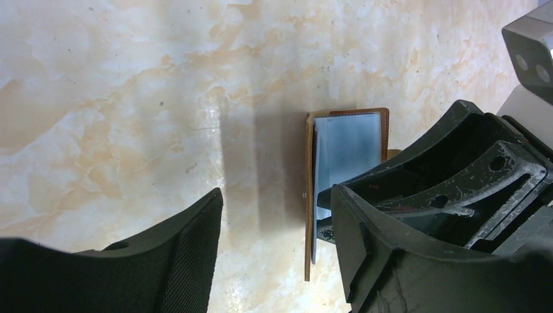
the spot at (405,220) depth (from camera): 0.170 metres
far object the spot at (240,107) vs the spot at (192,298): the spot at (240,107)
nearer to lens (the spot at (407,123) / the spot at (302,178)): the spot at (302,178)
